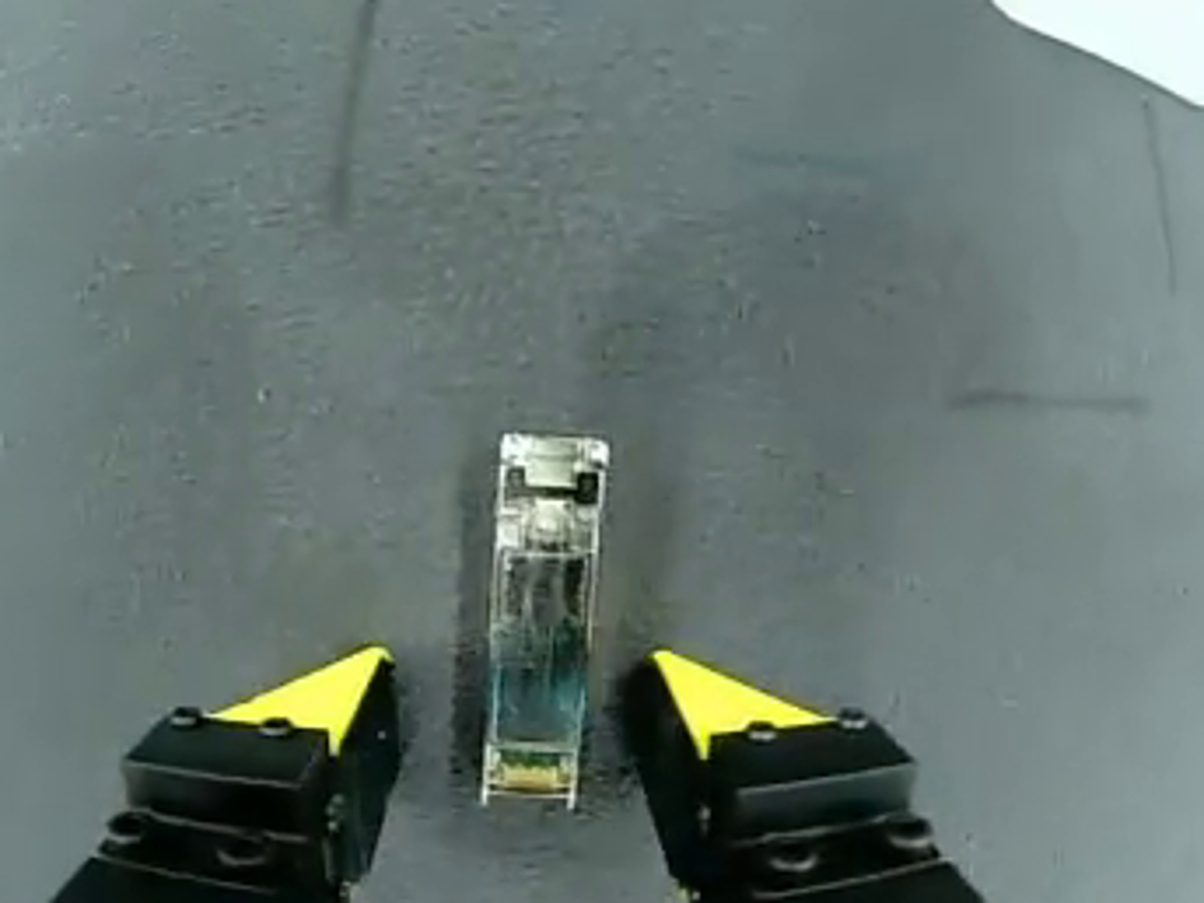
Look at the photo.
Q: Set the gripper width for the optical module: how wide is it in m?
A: 0.015 meters
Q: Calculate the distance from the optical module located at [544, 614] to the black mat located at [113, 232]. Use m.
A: 0.094 meters
